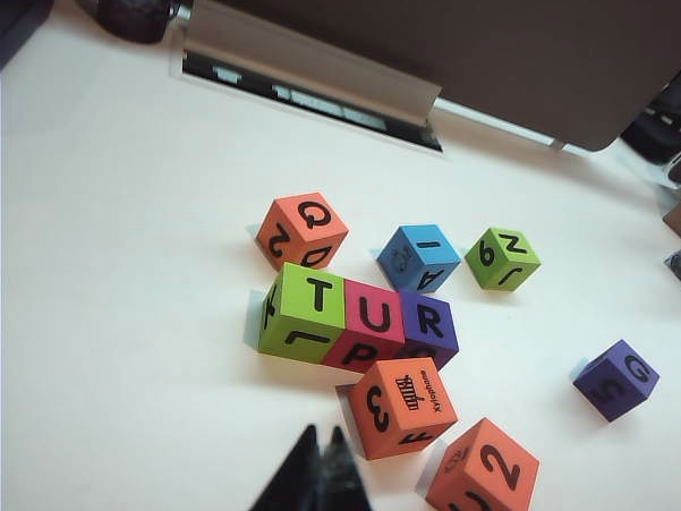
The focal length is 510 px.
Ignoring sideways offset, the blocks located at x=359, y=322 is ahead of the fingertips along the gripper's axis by 240 mm.
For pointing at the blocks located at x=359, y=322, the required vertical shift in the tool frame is down.
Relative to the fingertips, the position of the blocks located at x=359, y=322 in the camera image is higher.
